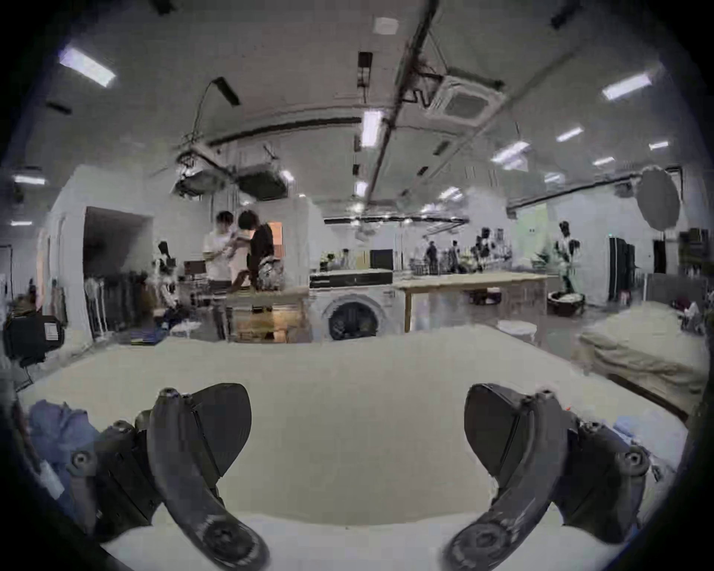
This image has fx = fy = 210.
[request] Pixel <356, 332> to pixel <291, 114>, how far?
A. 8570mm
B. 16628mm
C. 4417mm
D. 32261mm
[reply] C.
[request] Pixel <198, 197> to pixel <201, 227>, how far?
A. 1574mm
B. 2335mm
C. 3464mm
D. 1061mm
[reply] D.
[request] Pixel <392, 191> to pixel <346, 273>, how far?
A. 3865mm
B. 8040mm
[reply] B.
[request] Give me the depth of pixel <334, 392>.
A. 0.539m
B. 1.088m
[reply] A.
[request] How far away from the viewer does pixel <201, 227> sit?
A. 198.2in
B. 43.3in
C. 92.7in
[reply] A.
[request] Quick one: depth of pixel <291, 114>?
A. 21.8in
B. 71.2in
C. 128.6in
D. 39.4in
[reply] C.
